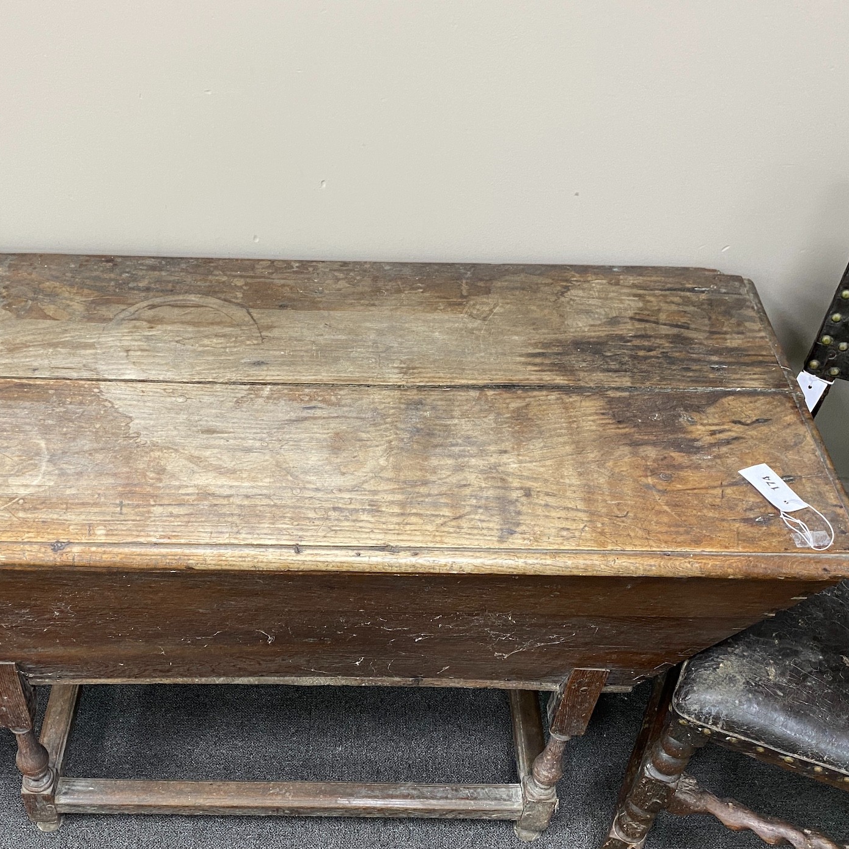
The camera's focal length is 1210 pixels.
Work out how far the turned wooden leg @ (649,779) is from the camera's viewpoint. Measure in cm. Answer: From the lens, the turned wooden leg @ (649,779) is about 161.4 cm away.
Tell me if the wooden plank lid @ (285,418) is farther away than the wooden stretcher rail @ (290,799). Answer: nope
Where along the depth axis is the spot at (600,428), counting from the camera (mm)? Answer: Relative to the camera, the spot at (600,428) sits at a depth of 1448 mm.
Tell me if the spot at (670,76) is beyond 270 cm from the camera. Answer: nope
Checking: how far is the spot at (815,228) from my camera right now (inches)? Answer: The depth of the spot at (815,228) is 65.6 in.
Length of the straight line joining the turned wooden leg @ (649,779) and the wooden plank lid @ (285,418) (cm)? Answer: Taking depth into account, the turned wooden leg @ (649,779) and the wooden plank lid @ (285,418) are 69.1 cm apart.
